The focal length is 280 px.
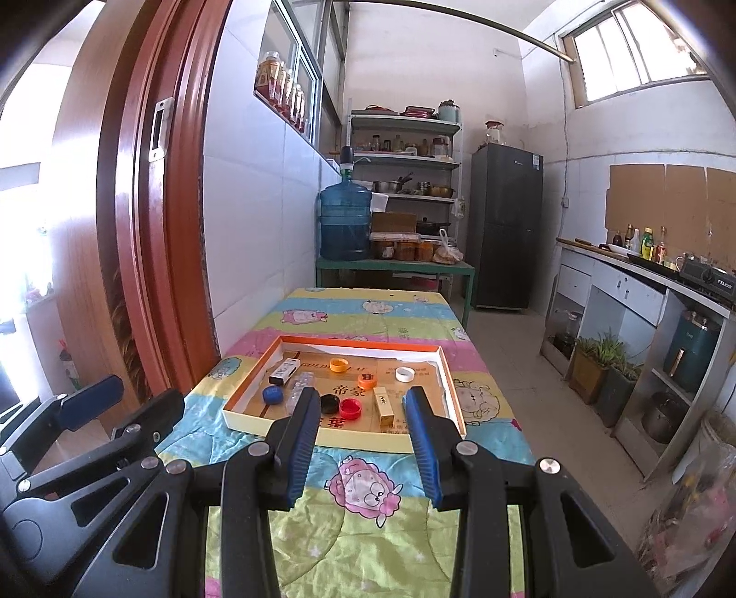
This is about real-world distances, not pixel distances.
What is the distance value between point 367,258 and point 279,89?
3.213 feet

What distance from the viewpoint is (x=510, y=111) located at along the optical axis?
6.784 feet

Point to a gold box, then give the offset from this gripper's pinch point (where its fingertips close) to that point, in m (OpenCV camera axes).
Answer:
[383, 404], offset (0.023, 0.073, 0.237)

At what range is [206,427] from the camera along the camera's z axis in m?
0.319

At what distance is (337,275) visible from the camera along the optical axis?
85.41 inches

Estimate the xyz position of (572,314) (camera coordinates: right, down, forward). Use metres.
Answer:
(1.249, -0.043, 1.371)

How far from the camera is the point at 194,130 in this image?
1.038 ft

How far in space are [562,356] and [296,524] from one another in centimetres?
170.2

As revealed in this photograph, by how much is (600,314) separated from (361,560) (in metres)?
1.619

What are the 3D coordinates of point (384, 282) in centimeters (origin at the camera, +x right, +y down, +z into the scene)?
(14.8, -30.4, 217.4)

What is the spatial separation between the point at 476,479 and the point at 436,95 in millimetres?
3125

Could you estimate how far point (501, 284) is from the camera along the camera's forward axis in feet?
7.510

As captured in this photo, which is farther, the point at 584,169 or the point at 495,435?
the point at 584,169

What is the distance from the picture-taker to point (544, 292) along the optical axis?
2.232 meters

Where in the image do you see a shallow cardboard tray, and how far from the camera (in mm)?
[341,439], 305 mm

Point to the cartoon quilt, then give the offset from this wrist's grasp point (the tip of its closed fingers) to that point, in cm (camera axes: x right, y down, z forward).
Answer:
(364,506), offset (-0.2, 14.8, 10.9)

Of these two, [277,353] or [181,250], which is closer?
[181,250]

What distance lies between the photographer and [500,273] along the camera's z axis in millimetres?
2253

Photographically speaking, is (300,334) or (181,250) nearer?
(181,250)

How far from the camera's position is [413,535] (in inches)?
8.08
